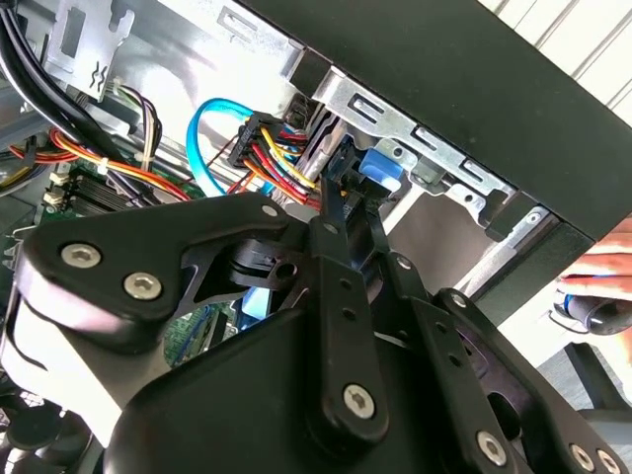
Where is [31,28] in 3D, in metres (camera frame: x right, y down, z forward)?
(-0.187, -0.136, 0.255)

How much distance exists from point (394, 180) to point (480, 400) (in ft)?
0.29

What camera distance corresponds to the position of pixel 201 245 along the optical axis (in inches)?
3.49

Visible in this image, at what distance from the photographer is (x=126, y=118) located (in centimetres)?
29.3

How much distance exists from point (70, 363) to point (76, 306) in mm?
11

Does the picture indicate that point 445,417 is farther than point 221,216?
No

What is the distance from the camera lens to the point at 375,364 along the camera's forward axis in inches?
2.90

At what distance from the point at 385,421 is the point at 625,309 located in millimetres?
376

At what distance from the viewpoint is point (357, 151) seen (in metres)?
0.15

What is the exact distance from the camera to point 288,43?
0.387 feet

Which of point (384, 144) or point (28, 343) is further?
point (384, 144)

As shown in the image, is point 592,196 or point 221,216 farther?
point 592,196

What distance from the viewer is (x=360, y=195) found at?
0.16 m

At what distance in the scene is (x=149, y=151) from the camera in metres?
0.24

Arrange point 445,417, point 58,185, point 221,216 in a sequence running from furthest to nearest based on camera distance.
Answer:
point 58,185 > point 221,216 > point 445,417

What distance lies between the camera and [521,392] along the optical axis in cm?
9.3

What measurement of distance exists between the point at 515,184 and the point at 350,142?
0.06 metres

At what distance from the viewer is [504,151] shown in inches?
5.13

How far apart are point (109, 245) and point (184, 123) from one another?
253mm

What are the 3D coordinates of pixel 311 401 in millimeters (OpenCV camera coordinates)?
(-1, 28, 65)

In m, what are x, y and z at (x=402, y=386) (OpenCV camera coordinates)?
(0.018, 0.032, 0.081)

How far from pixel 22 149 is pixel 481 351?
0.974 feet

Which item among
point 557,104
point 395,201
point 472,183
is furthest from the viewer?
point 395,201
